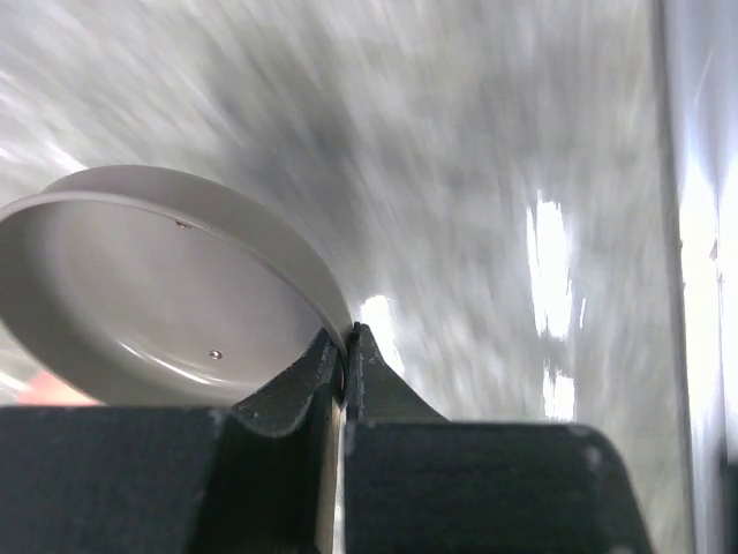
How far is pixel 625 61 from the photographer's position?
0.22m

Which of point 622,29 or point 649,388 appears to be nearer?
point 622,29

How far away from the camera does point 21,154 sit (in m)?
0.27

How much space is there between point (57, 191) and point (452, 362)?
8.11 inches

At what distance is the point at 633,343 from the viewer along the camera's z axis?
24.1 cm

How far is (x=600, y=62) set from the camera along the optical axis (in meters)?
0.22

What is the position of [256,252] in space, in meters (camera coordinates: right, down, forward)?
(-0.026, -0.006, 0.104)

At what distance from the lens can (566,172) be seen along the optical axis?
0.23 metres

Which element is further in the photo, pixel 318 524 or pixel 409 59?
pixel 409 59

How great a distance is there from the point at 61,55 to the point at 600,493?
12.86 inches

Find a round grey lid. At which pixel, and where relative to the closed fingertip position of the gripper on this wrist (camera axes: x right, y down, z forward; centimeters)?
(150, 289), offset (-6.8, -1.5, 0.4)

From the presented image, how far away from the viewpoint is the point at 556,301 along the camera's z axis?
24.3 centimetres

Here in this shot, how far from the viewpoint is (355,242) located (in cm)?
25.1

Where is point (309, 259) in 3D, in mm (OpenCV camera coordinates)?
(-16, -6, 122)

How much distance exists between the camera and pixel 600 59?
218mm

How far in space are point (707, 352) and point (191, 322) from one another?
25.5 centimetres

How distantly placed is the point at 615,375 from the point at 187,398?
218mm

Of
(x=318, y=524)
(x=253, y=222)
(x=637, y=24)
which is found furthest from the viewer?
(x=637, y=24)
